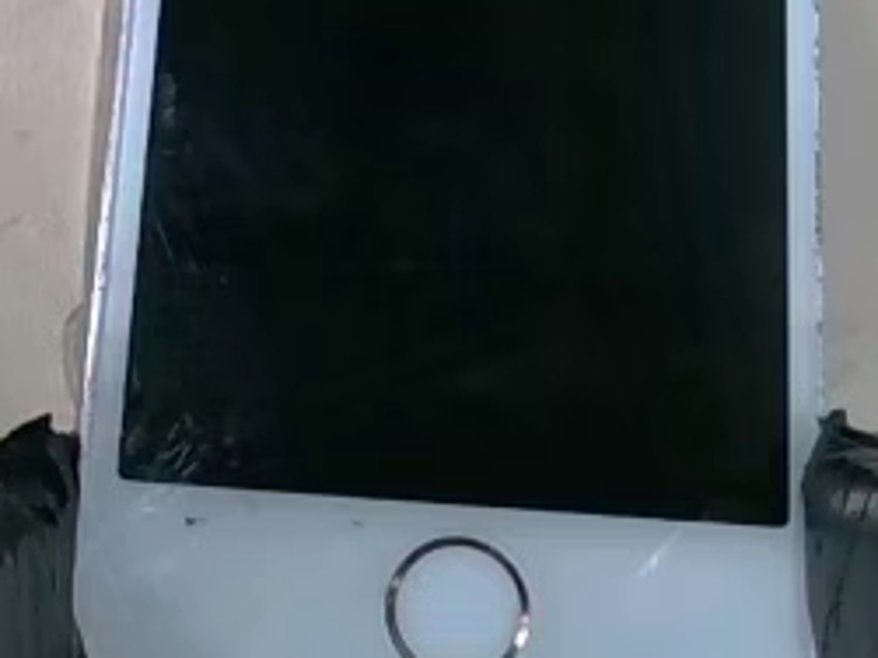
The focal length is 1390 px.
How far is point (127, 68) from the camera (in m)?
0.102
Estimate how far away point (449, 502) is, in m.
0.099
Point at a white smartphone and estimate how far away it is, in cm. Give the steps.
Pixel: (449, 390)
Edge pixels: (108, 119), (815, 143)
Apparent size = sqrt((815 - 108)^2 + (143 - 119)^2) = 707 px
Real size: about 5.3 cm
Distance = focal length * real size / apparent size = 1390 * 5.3 / 707 = 10.4 cm
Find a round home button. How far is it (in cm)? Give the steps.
Pixel: (456, 600)
Edge pixels: (386, 612), (529, 612)
Apparent size = 529 - 386 = 143 px
Real size: about 1.0 cm
Distance = focal length * real size / apparent size = 1390 * 1.0 / 143 = 9.7 cm
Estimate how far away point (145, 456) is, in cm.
9.9
